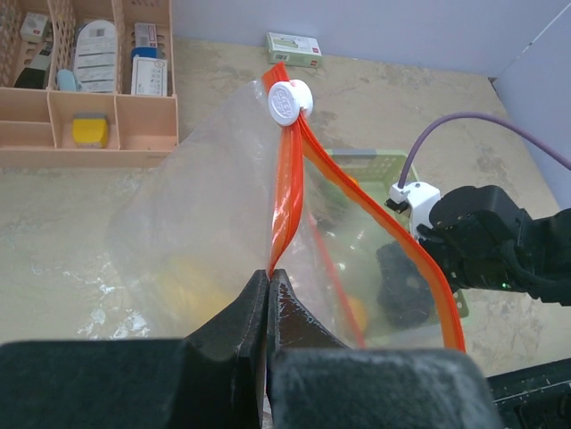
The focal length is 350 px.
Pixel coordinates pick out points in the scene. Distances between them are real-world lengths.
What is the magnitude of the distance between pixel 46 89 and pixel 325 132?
450mm

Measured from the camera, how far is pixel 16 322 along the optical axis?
1.334 ft

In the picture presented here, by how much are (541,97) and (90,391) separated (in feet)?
3.576

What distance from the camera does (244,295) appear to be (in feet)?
0.357

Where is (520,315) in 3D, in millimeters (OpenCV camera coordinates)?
(410, 174, 610)

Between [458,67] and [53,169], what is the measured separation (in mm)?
942

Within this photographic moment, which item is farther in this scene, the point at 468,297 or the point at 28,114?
the point at 468,297

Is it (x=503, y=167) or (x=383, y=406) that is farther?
(x=503, y=167)

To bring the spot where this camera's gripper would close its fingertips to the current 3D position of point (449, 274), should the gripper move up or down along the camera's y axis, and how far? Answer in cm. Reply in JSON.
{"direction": "down", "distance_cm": 3.8}

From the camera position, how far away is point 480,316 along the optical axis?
58.6cm

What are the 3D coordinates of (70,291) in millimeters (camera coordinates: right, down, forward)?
(-279, 94, 436)

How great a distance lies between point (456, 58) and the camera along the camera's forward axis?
0.875 metres

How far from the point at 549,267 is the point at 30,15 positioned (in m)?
0.825

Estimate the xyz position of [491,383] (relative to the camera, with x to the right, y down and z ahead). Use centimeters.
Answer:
(31.5, 26.0, 53.7)

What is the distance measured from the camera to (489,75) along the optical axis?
952mm

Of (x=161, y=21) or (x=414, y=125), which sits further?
(x=414, y=125)

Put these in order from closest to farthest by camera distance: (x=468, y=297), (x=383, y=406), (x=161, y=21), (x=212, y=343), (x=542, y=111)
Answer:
(x=383, y=406)
(x=212, y=343)
(x=468, y=297)
(x=161, y=21)
(x=542, y=111)

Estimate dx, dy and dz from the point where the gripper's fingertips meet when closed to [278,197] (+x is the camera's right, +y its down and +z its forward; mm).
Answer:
(4, -32, -21)

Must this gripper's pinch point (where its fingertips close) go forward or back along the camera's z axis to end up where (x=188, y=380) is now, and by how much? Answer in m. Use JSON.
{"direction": "back", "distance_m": 0.112}

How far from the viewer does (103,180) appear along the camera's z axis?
513 mm

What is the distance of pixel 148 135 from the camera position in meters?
0.561

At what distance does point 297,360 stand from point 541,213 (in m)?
0.903

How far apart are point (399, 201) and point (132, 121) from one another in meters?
0.409

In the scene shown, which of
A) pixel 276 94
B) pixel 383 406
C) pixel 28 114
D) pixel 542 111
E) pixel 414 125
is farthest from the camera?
pixel 542 111

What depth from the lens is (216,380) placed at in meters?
0.045

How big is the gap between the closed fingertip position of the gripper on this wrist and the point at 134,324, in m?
0.364

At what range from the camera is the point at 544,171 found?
83.4 cm
